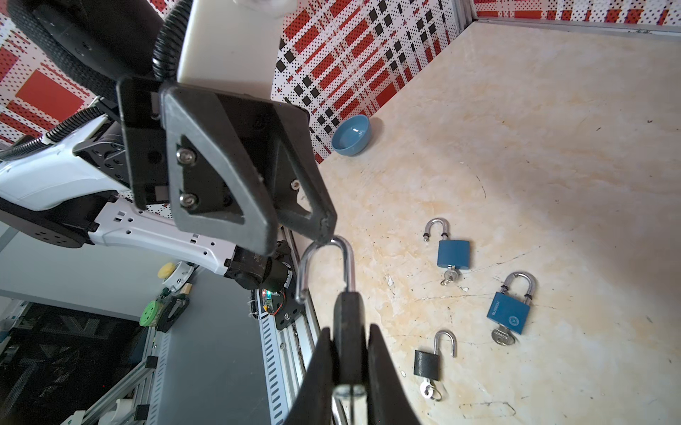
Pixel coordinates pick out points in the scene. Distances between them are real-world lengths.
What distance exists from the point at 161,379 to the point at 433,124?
0.900 meters

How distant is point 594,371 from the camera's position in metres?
0.245

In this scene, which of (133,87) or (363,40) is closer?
(133,87)

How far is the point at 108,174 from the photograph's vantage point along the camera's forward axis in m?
0.228

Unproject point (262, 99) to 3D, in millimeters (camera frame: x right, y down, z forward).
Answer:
(-47, -57, 135)

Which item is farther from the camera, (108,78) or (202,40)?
(108,78)

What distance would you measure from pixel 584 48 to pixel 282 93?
24.78 inches

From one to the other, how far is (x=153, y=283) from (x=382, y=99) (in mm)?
960

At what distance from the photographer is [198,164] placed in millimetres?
117

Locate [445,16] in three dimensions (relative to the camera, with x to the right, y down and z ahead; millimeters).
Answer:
(284, -510, 676)

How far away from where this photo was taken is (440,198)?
0.438 meters

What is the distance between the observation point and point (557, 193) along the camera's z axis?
1.117ft

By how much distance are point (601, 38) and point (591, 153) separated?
0.241 metres

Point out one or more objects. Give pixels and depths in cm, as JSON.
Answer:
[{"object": "held padlock", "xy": [348, 312], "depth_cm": 8.7}, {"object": "key", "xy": [502, 337], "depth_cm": 29.1}]

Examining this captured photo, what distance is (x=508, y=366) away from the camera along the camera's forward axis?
0.282m

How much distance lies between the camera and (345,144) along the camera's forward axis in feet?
2.189

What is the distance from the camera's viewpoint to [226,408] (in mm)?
462

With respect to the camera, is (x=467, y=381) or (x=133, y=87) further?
(x=467, y=381)
